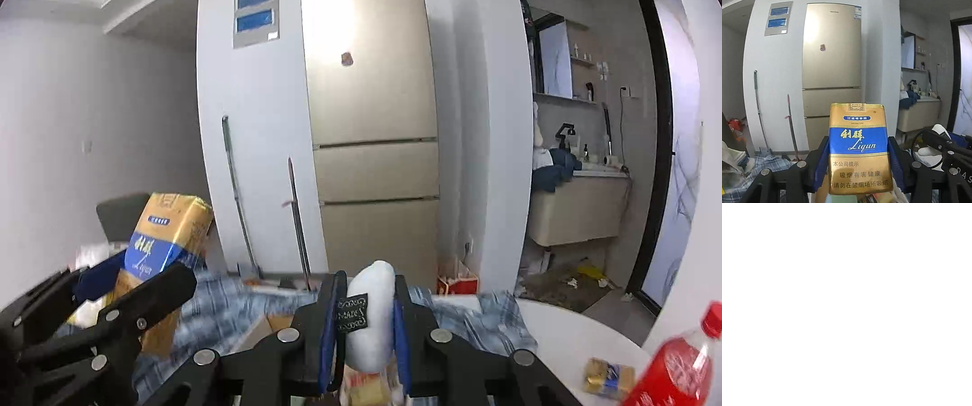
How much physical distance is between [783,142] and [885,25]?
1932 mm

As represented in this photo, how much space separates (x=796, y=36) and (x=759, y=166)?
149.8cm

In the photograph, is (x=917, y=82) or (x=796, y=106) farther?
(x=917, y=82)

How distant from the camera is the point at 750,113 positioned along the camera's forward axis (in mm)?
1403

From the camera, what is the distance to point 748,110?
4.550 feet

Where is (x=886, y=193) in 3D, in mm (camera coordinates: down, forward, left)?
(241, 267, -97)

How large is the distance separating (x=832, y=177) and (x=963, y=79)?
6.903ft

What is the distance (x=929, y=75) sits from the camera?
75.62 inches

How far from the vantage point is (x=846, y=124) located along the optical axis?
0.12 meters

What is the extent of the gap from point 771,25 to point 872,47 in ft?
4.47

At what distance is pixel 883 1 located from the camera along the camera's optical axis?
1118 millimetres

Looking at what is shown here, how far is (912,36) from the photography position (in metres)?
1.75

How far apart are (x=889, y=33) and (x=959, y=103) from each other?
57.06 inches

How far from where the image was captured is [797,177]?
63 mm

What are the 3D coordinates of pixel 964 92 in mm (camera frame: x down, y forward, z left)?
(-154, 1298, -1675)

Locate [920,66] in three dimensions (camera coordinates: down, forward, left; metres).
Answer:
(-0.594, 1.866, -1.214)

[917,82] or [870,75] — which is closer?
[870,75]

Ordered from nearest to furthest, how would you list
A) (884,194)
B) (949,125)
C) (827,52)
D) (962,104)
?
(884,194) < (827,52) < (962,104) < (949,125)

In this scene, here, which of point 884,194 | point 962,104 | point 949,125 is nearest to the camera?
point 884,194

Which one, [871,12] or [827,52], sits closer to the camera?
[827,52]

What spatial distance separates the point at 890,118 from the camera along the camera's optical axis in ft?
4.61

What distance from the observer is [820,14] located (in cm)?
95.9

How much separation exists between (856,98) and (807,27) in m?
0.79
